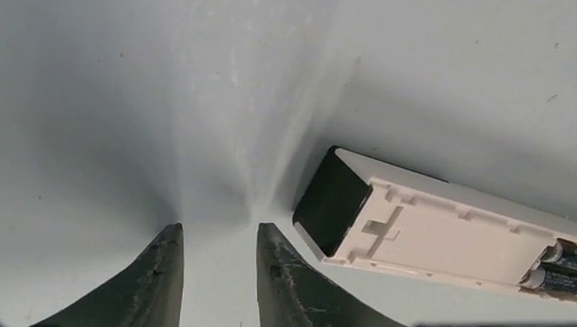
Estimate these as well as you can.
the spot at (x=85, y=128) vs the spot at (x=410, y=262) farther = spot at (x=410, y=262)
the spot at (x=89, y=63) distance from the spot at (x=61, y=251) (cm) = 5
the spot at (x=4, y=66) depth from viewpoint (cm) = 11
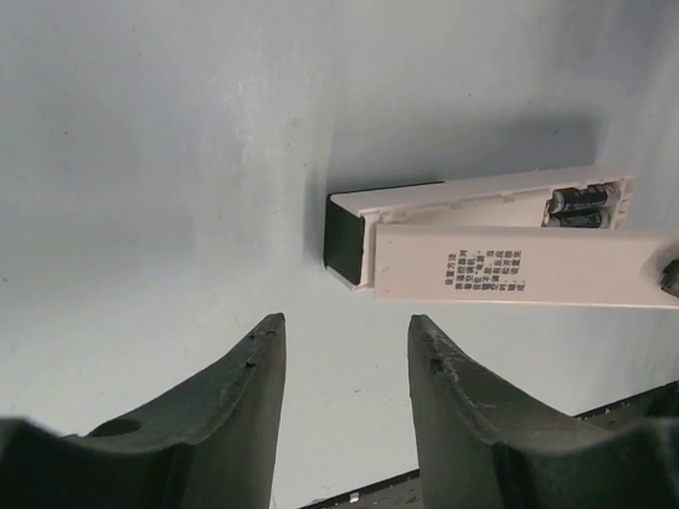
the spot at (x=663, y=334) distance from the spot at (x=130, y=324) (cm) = 36
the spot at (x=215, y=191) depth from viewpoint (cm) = 17
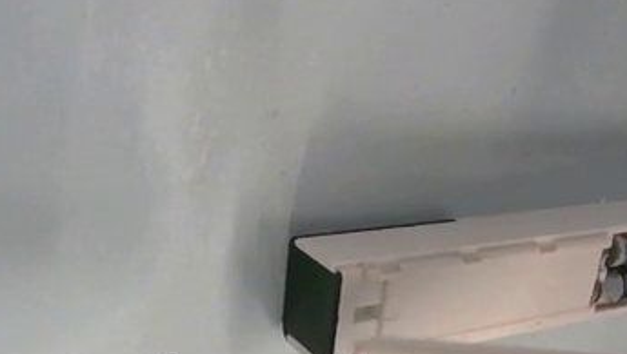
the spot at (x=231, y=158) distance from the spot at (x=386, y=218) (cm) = 5
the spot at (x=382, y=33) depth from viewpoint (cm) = 20
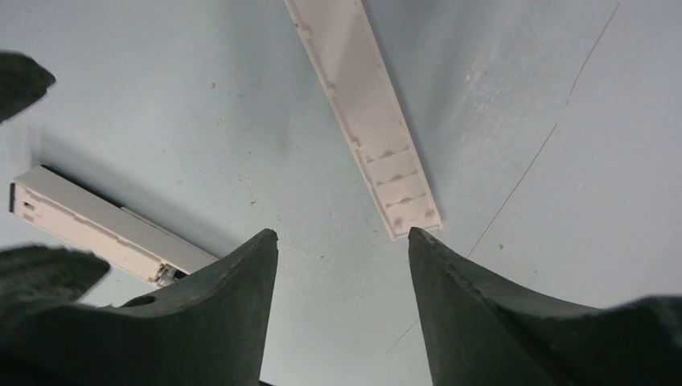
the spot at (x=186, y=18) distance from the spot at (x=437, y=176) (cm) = 14
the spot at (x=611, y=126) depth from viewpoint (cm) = 15
